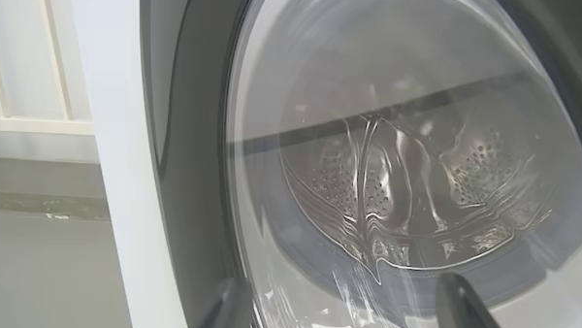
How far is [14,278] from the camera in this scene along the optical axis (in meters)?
1.006

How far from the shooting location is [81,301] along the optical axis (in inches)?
36.52

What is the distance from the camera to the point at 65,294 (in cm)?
95.1

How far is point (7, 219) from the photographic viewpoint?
1.241 m
